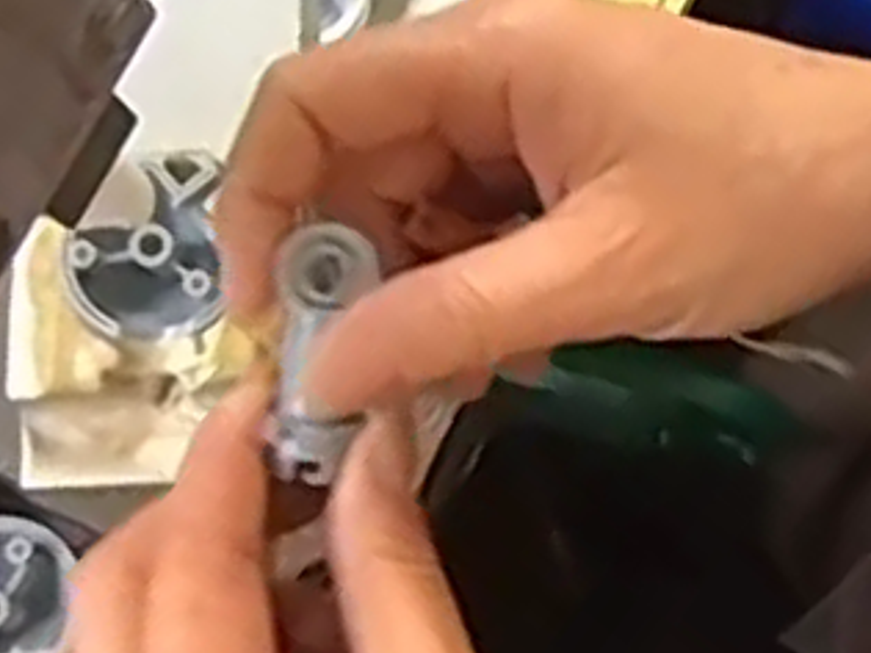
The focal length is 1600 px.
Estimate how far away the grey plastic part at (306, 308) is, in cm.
27.9
